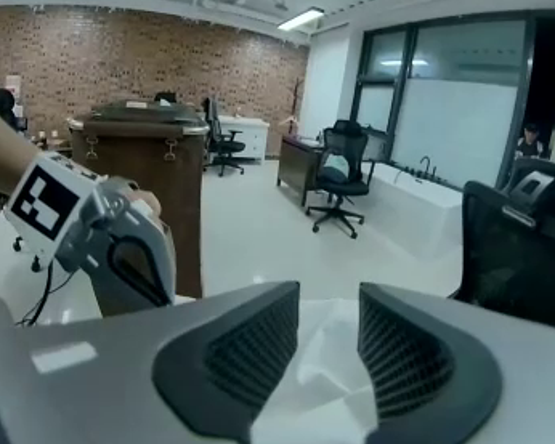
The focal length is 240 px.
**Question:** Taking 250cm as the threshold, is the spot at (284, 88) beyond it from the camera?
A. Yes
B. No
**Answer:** A

